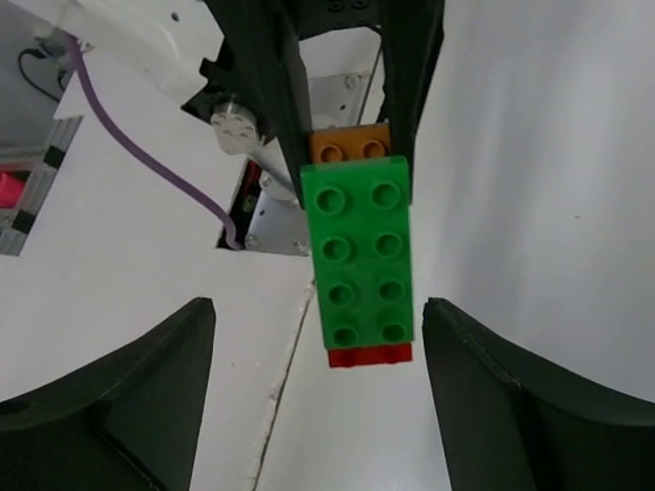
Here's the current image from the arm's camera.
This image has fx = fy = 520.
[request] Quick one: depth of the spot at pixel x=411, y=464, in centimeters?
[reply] 36.6 cm
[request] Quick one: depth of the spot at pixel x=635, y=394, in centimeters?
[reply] 31.5 cm
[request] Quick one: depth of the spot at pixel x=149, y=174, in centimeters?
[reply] 66.0 cm
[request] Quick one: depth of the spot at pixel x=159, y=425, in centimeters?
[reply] 10.2 cm
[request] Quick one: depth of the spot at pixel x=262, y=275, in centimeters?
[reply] 49.7 cm
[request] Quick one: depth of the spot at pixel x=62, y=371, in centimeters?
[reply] 59.4 cm
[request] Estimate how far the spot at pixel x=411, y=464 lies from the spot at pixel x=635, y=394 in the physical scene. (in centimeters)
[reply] 15.3 cm
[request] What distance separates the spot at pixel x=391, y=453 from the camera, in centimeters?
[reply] 37.6 cm
